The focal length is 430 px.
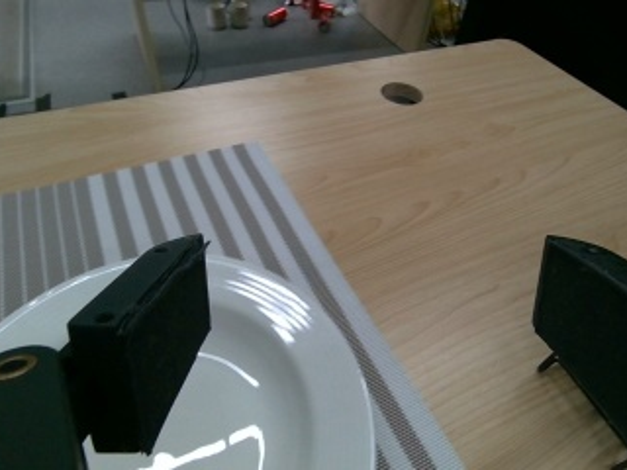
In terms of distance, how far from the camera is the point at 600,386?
7.5 cm

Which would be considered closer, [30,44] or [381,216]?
[381,216]

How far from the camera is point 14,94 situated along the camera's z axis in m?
1.628

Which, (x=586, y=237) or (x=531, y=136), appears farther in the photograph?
(x=531, y=136)

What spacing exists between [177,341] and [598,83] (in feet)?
4.712

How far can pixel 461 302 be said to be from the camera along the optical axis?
0.978 feet

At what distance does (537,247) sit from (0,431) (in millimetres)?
361

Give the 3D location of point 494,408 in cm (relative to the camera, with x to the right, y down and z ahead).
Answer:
(10.9, 10.4, 24.9)

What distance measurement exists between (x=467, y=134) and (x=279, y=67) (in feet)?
5.130

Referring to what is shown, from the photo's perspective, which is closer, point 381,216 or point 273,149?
point 381,216

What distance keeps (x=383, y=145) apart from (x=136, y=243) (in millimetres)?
242

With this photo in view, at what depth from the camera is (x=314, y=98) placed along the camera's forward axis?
467 millimetres

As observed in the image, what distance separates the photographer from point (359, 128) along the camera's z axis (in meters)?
0.434

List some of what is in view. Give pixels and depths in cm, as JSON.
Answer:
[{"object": "plate", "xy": [263, 390], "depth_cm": 24.0}]

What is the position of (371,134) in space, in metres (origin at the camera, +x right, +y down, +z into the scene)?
(0.059, -0.102, 0.429)

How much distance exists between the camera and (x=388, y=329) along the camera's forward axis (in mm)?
281

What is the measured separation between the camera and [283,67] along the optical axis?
1.846 meters

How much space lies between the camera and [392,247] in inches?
12.97
